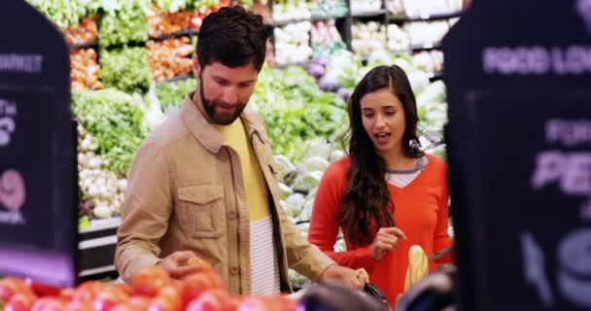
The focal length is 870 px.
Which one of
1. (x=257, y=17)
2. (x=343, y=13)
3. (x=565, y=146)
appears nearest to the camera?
(x=565, y=146)

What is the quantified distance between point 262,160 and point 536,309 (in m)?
2.07

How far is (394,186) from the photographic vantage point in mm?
3807

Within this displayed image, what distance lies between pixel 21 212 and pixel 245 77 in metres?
1.22

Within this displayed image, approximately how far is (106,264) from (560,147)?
17.3ft

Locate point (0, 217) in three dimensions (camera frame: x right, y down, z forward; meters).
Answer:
(-0.70, 0.15, 2.07)

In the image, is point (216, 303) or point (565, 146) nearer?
point (565, 146)

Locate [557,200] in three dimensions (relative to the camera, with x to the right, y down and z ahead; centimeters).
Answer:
(42, 7, 138)

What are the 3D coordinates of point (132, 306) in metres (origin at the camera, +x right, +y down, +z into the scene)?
(-0.35, 0.33, 1.89)

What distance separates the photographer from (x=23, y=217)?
6.64 ft

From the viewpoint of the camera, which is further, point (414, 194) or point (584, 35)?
point (414, 194)

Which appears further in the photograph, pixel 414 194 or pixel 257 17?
pixel 414 194

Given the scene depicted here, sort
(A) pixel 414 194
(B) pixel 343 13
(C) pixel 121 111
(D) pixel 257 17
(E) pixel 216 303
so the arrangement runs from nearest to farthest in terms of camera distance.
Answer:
(E) pixel 216 303, (D) pixel 257 17, (A) pixel 414 194, (C) pixel 121 111, (B) pixel 343 13

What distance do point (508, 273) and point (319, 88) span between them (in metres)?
7.92

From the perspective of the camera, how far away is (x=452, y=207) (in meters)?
1.49

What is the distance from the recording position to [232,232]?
319 cm

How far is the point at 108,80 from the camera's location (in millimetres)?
8562

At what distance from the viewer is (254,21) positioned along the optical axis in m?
3.12

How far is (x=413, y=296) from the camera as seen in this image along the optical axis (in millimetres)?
1682

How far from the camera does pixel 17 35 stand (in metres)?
2.08

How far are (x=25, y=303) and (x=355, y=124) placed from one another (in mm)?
2215

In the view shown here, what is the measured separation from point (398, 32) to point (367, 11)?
590 mm

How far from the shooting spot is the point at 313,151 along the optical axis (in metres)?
6.97
